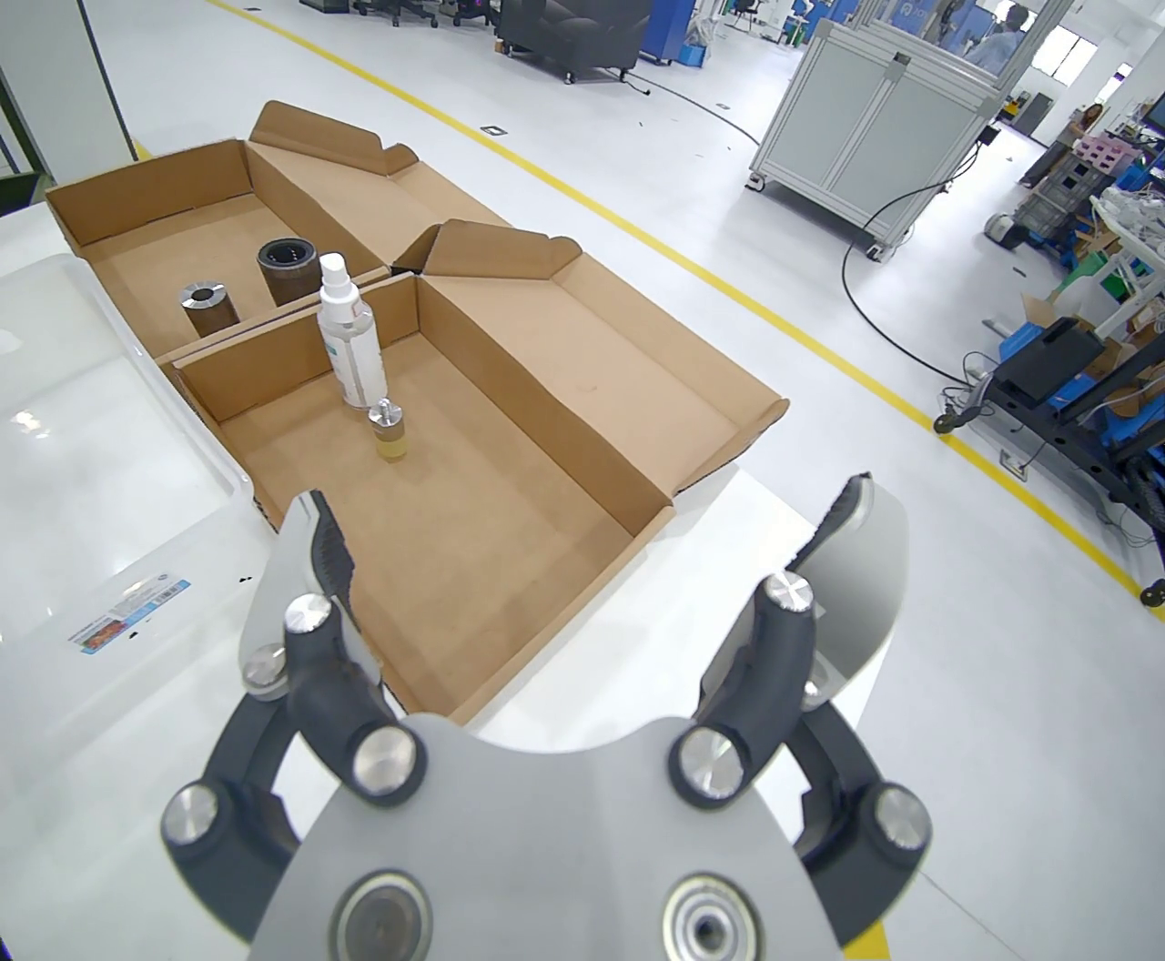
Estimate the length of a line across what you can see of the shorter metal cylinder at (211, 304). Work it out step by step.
True size ≈ 3.9 cm
Endpoints: (187, 316), (229, 296)
Size in the image = √((229 − 187)² + (316 − 296)²) = 47 px
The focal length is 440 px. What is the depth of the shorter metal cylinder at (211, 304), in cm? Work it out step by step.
Depth = focal length × true size / size in the image = 440 × 3.9 / 47 = 36.5 cm
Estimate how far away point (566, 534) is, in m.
0.37
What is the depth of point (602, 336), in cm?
50.1
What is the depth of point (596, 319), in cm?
53.4
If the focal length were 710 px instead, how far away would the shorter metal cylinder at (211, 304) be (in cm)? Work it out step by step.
Depth = focal length × true size / size in the image = 710 × 3.9 / 47 = 58.9 cm
